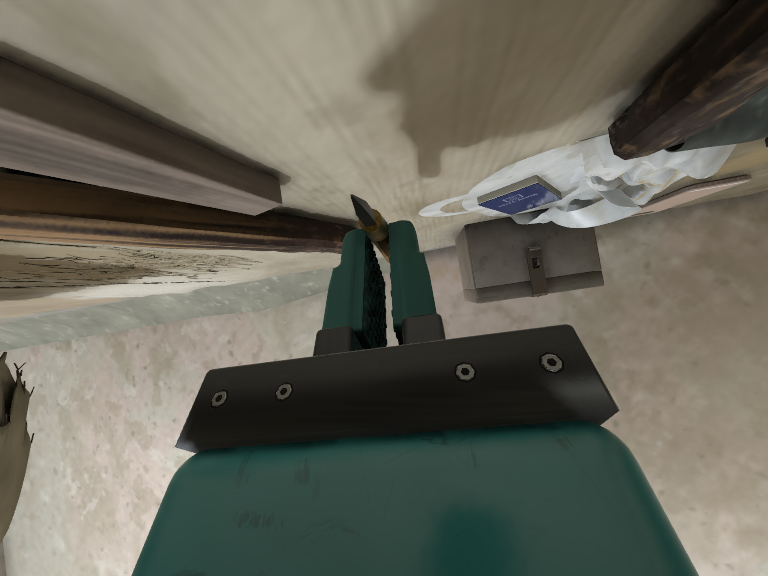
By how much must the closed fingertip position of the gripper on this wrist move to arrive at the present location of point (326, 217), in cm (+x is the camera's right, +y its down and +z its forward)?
(-5.4, -5.1, 12.5)

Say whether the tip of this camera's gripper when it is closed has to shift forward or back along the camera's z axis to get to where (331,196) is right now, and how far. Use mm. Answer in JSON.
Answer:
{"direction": "forward", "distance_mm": 77}

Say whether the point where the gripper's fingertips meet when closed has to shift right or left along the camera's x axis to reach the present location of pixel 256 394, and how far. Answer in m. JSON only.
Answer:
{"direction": "left", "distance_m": 0.033}

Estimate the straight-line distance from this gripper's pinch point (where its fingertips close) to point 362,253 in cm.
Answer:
2.6

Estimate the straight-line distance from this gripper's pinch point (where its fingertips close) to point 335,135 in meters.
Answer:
0.06

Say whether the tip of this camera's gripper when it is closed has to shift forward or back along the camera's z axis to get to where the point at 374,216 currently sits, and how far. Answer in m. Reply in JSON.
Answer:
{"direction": "back", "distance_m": 0.031}

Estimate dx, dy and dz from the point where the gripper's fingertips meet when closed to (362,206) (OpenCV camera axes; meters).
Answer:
(-0.008, -0.010, -0.047)

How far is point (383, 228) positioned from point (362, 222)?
0.01 metres

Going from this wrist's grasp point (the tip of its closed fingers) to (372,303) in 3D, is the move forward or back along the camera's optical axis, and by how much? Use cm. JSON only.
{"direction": "back", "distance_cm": 2.8}

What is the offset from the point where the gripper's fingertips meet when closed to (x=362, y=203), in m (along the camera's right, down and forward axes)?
(-0.008, -0.011, -0.046)

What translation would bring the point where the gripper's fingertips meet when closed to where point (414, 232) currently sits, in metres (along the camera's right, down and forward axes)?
(0.011, -0.007, -0.021)

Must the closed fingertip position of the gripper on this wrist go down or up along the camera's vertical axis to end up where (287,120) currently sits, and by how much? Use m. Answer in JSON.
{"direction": "up", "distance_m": 0.057}

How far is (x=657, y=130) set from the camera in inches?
5.03

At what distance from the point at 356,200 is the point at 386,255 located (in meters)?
0.07

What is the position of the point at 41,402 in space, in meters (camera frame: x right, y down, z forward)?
(-1.000, 0.334, 0.805)

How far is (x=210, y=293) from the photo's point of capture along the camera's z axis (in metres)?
0.63

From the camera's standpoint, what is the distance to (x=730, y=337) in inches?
19.09

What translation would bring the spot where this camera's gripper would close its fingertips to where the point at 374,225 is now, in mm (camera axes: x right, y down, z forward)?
(-5, -8, -29)

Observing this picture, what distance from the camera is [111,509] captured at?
0.75 m
